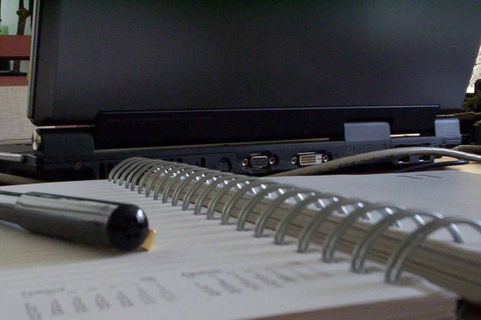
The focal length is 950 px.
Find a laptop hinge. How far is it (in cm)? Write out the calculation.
Pixel: (63, 142)
Edge pixels: (32, 142), (93, 144)
Size in the image = √((93 - 32)² + (144 - 142)²) = 61 px
Actual size ≈ 5.9 cm
Distance from the camera = focal length · actual size / size in the image = 950 · 5.9 / 61 = 91.9 cm
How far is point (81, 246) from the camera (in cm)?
61.2
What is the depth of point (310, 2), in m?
0.98
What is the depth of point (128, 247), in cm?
59.4
